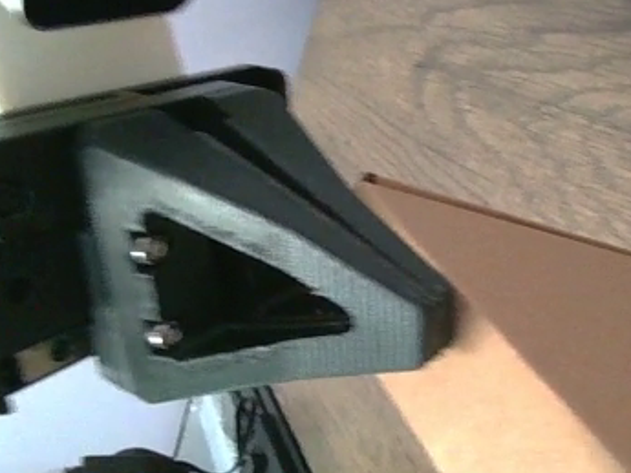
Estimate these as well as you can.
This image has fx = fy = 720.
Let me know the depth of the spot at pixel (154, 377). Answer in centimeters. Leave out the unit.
17.0

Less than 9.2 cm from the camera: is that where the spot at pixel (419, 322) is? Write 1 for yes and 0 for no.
0

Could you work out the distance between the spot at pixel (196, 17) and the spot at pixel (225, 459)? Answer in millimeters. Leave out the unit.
394

